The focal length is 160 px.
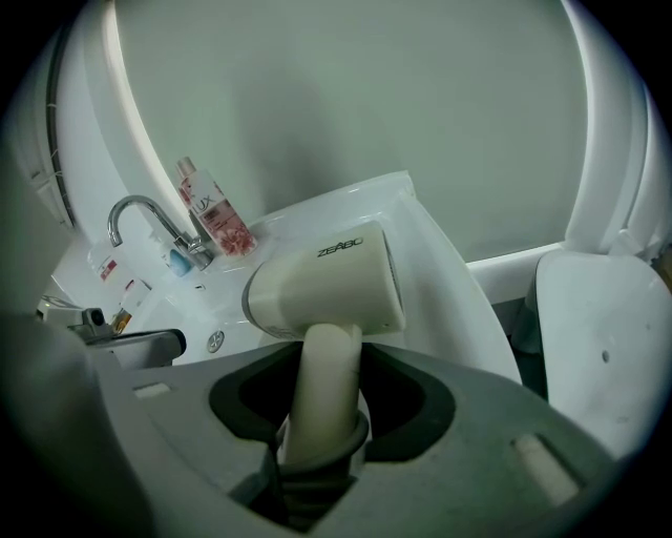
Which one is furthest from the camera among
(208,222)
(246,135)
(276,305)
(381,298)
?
(246,135)

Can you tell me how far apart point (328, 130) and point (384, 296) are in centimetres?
37.9

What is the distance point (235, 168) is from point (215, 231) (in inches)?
9.86

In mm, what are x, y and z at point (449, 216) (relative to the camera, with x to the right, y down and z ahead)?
(309, -140, 362)

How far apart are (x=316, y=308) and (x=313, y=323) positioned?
0.037 feet

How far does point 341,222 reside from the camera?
27.3 cm

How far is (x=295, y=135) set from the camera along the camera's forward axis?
0.293m

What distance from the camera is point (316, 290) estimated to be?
0.266ft

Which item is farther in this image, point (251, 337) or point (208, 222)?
point (251, 337)

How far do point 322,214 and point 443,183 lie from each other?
304 millimetres

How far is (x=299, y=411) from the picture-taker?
0.068 metres

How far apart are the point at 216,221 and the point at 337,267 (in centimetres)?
27.7

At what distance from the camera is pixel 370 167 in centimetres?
32.4

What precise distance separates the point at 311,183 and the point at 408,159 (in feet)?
0.785

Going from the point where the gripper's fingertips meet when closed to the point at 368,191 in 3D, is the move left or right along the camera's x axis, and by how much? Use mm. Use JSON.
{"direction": "right", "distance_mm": 61}

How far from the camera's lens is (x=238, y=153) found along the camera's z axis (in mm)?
331

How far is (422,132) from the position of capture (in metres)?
0.248

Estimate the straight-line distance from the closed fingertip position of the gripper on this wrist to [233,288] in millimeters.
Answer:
298

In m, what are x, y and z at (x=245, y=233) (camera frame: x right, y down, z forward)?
(-0.174, -0.068, 0.279)

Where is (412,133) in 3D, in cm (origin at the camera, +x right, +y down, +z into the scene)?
(16.2, -28.5, 25.6)

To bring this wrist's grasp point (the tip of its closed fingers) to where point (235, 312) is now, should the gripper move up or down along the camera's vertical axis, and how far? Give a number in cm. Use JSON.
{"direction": "down", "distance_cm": 5.7}

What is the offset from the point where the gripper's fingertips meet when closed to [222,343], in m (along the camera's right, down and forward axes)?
(-0.291, 0.142, 0.237)

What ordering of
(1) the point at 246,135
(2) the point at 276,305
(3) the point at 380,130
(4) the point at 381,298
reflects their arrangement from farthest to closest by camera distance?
(1) the point at 246,135
(3) the point at 380,130
(2) the point at 276,305
(4) the point at 381,298

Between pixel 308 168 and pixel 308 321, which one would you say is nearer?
pixel 308 321

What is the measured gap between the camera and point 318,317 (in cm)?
8.4

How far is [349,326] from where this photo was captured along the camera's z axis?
0.271 ft

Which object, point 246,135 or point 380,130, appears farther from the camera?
point 246,135
